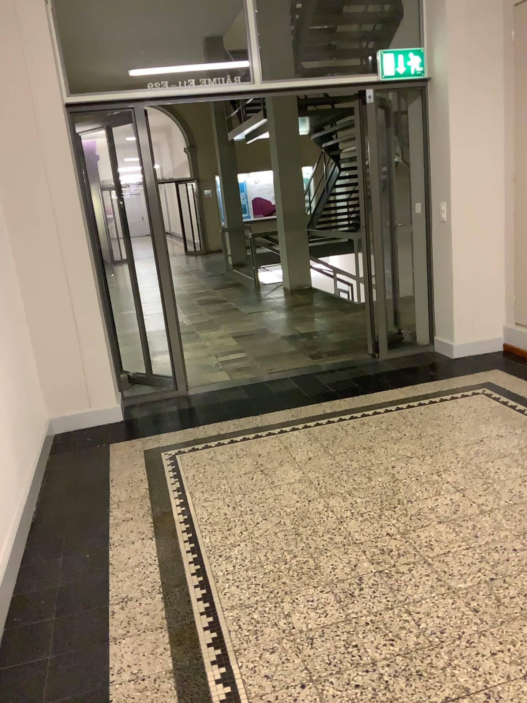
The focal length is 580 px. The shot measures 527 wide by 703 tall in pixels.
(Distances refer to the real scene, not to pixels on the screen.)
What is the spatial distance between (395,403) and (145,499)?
1779 millimetres

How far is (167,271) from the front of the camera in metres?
4.36

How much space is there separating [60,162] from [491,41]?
3.15 meters

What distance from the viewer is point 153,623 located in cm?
206

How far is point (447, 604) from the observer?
1997 millimetres

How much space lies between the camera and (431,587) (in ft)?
6.84

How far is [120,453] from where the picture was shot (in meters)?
3.55

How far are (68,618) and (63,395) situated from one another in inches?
82.6

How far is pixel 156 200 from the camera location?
4242mm

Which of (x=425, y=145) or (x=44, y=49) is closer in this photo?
(x=44, y=49)

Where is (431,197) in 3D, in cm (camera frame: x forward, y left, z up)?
(456, -132, 114)

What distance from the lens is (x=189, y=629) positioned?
202 cm

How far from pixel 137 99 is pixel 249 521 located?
2.93 meters

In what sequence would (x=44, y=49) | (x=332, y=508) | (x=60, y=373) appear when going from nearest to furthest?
(x=332, y=508)
(x=44, y=49)
(x=60, y=373)

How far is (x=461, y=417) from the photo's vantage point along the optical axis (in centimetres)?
354

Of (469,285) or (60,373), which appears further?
(469,285)

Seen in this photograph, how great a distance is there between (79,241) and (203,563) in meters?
2.35

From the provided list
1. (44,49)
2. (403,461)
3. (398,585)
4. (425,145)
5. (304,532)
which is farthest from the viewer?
(425,145)

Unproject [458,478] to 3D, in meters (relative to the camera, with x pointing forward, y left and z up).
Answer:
(2.81, -0.95, -0.65)

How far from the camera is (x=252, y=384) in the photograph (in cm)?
452

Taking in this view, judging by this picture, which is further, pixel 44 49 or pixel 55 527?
pixel 44 49

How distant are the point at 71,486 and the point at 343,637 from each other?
5.96ft

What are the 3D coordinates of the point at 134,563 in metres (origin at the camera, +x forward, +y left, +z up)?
(2.42, 0.53, -0.91)
